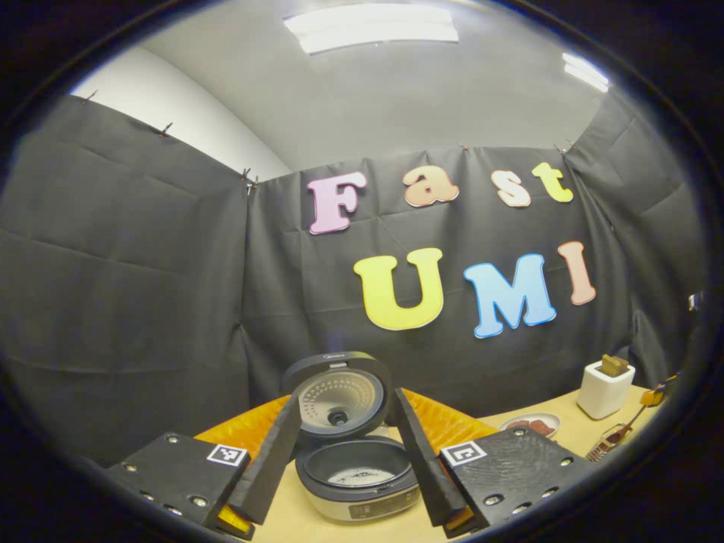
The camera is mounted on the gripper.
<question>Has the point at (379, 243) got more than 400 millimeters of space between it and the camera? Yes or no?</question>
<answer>yes</answer>
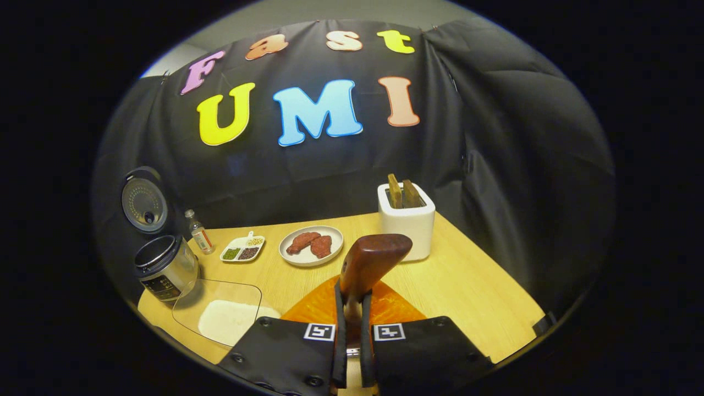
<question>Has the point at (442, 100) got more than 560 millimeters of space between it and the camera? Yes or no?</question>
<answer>yes</answer>
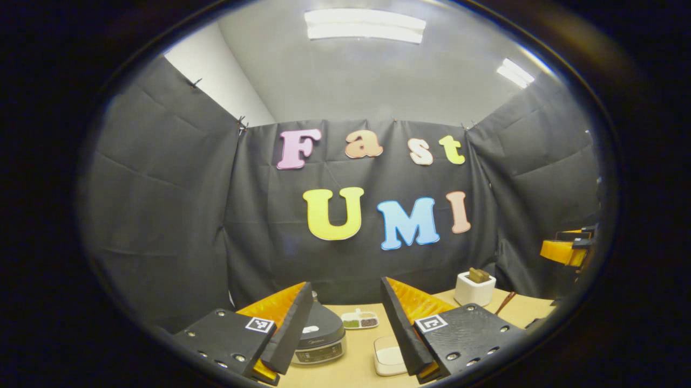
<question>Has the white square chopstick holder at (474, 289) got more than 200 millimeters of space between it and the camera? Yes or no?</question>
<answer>yes</answer>
